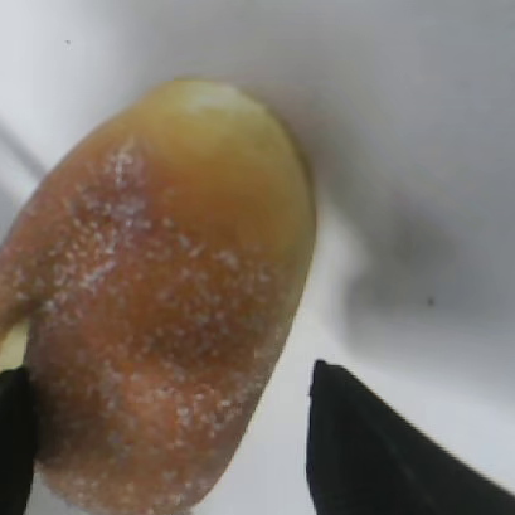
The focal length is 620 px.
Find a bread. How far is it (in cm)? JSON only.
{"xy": [150, 304], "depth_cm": 10.2}
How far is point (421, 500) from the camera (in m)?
0.075
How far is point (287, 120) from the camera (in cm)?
12.3
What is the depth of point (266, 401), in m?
0.180
